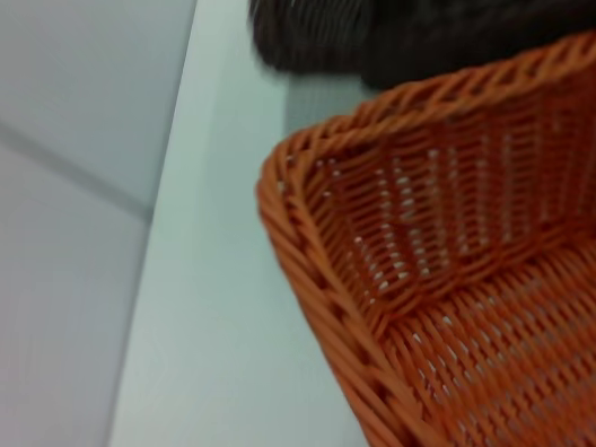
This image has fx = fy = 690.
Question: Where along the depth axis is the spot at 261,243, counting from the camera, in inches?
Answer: 17.1 in

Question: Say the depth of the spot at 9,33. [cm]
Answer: 40.1 cm

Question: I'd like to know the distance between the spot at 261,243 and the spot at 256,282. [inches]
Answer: 1.0 in

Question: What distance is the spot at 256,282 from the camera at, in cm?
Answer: 42.7 cm

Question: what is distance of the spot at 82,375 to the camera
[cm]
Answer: 44.1 cm

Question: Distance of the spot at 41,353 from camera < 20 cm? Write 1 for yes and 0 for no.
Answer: 0

